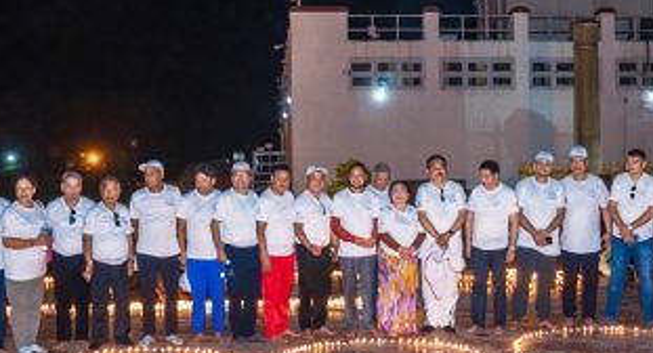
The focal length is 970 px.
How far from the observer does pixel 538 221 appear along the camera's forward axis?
11.4 m

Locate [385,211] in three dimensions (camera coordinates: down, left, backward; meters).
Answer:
(0.40, -0.68, -11.26)

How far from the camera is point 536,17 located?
38090 mm

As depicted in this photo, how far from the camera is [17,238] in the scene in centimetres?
994

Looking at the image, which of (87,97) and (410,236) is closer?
(410,236)

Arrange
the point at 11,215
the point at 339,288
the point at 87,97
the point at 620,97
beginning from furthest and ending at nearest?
the point at 87,97 → the point at 620,97 → the point at 339,288 → the point at 11,215

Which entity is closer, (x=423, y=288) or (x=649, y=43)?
(x=423, y=288)

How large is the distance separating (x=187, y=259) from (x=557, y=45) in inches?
1103

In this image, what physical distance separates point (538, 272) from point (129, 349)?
4.75 metres

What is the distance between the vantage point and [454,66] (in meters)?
35.7

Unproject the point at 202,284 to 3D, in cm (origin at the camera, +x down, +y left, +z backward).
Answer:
(120, 138, -1090)

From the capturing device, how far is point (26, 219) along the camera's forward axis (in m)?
9.95

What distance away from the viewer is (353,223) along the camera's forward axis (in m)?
11.1

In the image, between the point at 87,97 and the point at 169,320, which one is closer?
the point at 169,320

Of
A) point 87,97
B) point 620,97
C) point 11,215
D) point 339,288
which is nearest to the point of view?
point 11,215

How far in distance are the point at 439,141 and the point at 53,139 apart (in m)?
39.3

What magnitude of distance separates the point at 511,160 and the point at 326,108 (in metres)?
7.10

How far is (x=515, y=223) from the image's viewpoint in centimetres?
1130

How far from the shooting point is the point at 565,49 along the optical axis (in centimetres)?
3628

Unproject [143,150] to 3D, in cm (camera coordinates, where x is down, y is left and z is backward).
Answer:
(-187, 1295, -6906)

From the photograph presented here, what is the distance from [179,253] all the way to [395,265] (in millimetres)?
2452

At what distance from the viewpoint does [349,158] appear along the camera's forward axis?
34.9 meters

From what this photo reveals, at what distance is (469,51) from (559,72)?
3.57 meters
